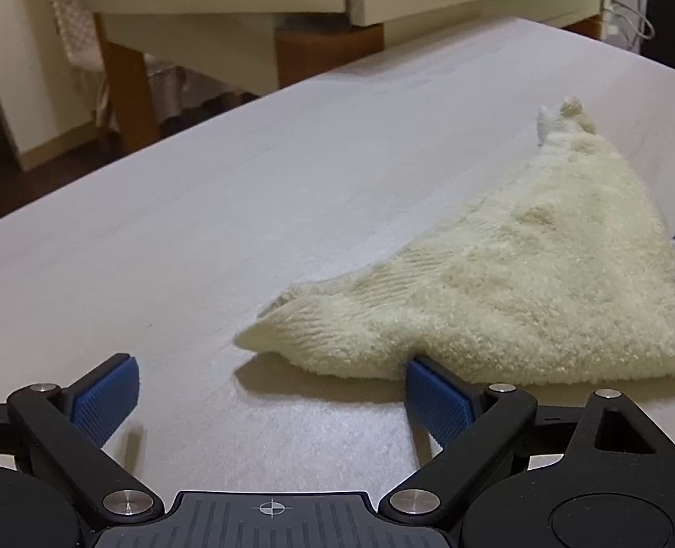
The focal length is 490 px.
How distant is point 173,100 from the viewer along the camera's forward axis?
4.111 ft

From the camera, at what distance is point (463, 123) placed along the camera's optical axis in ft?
1.025

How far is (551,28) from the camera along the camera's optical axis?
1.611 ft

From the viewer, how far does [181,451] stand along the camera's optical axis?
5.84 inches

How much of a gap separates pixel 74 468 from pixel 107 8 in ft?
1.929

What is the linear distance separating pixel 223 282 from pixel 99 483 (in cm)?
14.8

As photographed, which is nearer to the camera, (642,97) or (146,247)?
(146,247)

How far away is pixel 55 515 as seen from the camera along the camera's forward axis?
5.1 centimetres

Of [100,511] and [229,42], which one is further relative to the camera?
[229,42]

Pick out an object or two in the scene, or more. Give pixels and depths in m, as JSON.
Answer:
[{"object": "cream terry towel", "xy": [530, 269], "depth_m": 0.176}, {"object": "pale grey table", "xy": [138, 237], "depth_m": 0.233}]

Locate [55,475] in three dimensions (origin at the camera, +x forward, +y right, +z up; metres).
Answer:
(0.068, -0.046, -0.036)

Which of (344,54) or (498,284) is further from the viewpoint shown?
(344,54)

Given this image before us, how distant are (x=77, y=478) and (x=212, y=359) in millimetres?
114

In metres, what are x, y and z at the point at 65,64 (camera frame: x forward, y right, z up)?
(1.413, -0.946, 0.742)

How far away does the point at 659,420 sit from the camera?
0.146 m

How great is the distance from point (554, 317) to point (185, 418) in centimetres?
13.2

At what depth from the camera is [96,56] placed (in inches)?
47.71

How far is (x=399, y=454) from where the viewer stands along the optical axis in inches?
5.81
